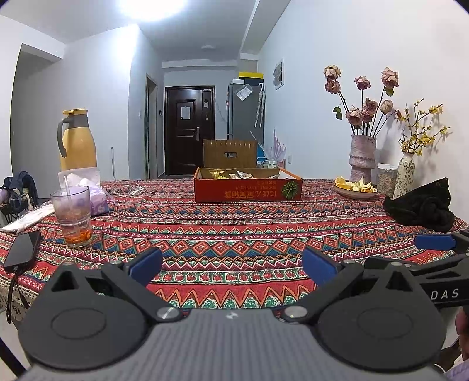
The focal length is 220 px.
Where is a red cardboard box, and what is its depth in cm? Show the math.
Position in the image: (209, 189)
Edges: (194, 185), (302, 185)
Size in the image = 302 - 194 = 108 px
Actual size ≈ 32.0 cm
Distance = focal length × actual size / size in the image = 220 × 32.0 / 108 = 65.2 cm
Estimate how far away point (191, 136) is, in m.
4.846
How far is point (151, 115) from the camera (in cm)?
391.0
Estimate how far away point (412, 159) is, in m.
0.578
